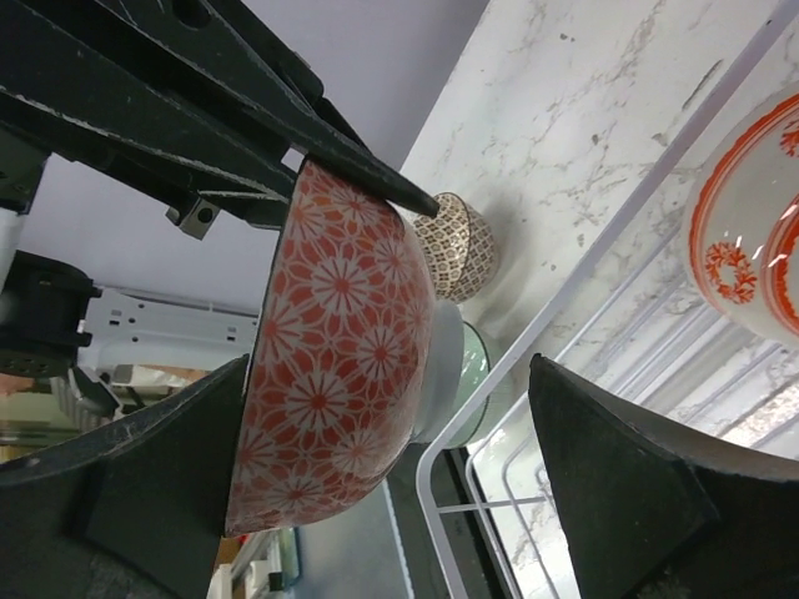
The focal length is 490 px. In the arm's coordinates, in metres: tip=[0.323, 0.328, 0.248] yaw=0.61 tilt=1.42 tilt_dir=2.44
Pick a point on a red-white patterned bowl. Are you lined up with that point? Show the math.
Red-white patterned bowl: pixel (340, 356)
Spot straight below the gripper: (764, 426)
Offset right in the picture ≈ 0.029 m, ignoring height (the point only appears left of the landing spot because of the viewpoint)
Offset up in the picture ≈ -0.008 m, ignoring height (the point only appears above the landing spot because of the viewpoint)
Picture right, in the arm's axes = (cos(yaw), sin(yaw)) = (cos(0.61), sin(0.61)) = (0.820, 0.573)
Picture up, in the arm's axes = (-sin(yaw), cos(yaw)) = (-0.573, 0.820)
Move = offset right × picture right + offset up × picture up = 0.029 × (0.820, 0.573) + (-0.008) × (-0.573, 0.820) = (0.028, 0.010) m
New position = tip + move = (0.323, 0.328) + (0.028, 0.010) = (0.351, 0.338) m
Distance to move = √(0.028² + 0.010²) = 0.030 m
Lined up (within 0.02 m)? 0.030 ≥ 0.02, so no
